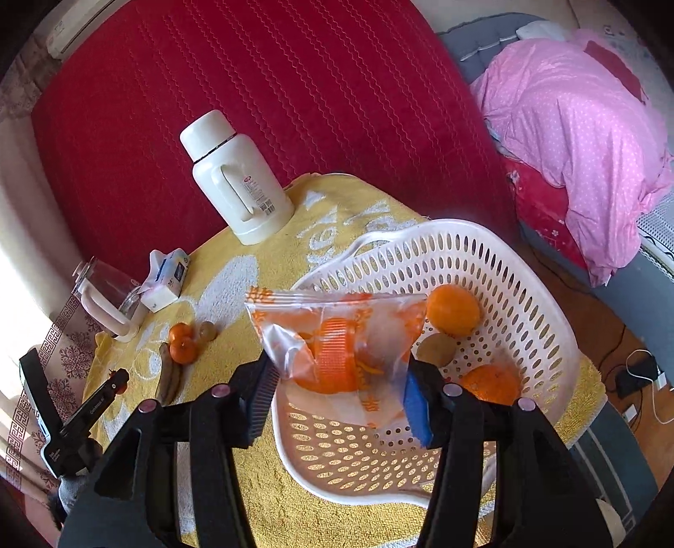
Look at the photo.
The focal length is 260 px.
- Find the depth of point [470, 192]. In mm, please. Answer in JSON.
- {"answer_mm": 876}
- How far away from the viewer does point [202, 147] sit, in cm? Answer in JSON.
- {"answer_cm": 34.0}
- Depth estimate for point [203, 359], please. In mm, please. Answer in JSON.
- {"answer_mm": 298}
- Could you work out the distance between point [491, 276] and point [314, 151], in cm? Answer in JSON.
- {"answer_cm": 76.5}
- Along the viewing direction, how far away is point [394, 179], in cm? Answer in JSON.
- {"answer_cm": 83.4}
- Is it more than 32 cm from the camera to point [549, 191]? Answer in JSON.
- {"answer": true}
